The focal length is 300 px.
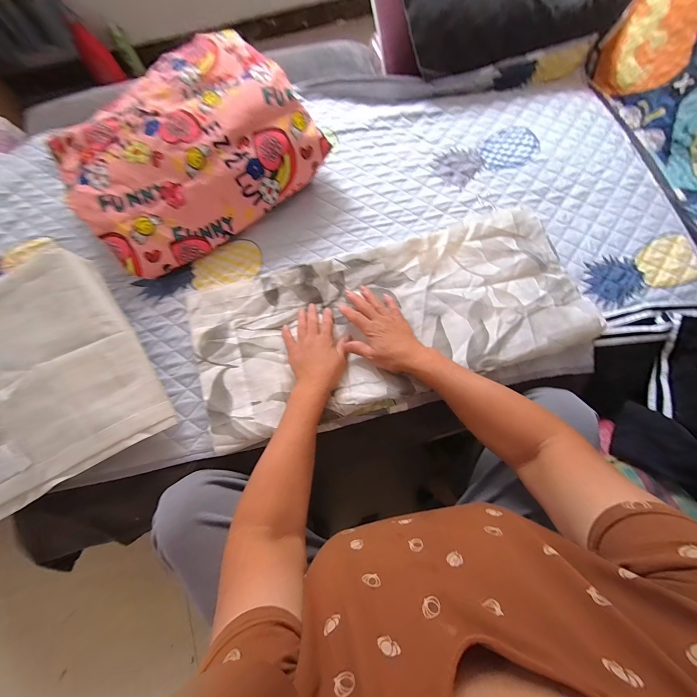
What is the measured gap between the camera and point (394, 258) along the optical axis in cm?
57.6

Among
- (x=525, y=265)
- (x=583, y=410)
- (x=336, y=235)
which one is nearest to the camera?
(x=583, y=410)

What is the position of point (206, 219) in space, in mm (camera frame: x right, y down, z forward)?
(-271, -247, 566)

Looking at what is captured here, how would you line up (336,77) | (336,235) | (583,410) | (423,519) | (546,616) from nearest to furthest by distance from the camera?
(546,616) < (423,519) < (583,410) < (336,235) < (336,77)

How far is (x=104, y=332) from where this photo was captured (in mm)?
455

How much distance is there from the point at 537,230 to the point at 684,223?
30.9 cm

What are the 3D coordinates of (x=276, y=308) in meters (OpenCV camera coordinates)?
(-0.139, -0.076, 0.566)

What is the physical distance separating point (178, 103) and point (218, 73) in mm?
102

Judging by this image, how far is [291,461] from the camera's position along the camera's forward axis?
1.257ft

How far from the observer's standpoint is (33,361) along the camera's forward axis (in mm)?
437

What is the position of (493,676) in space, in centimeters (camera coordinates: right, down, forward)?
(9.1, 20.6, 18.5)

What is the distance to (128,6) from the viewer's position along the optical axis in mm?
1395

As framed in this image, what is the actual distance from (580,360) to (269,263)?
2.013 ft

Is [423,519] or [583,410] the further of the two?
[583,410]

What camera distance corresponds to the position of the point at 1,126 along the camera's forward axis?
76.8 centimetres

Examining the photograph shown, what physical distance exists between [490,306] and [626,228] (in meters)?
0.357

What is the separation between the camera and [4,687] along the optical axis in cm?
71.6

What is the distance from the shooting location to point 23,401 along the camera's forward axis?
42.7cm

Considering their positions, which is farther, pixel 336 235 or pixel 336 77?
pixel 336 77

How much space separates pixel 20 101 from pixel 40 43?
0.230m

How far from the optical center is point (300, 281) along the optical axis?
22.37 inches

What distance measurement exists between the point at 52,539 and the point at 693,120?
1.441 meters

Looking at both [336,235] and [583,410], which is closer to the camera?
[583,410]
